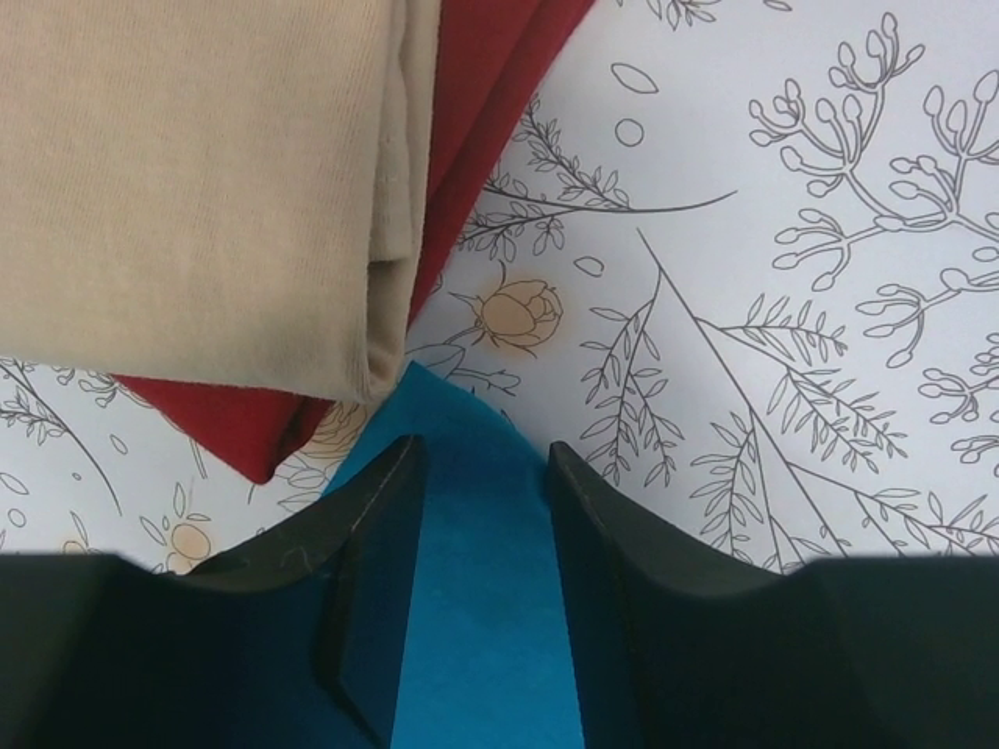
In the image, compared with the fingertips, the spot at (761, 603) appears lower.
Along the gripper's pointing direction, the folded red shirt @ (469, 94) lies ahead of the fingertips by 0.041 metres.
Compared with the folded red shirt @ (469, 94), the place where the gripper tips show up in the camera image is lower.
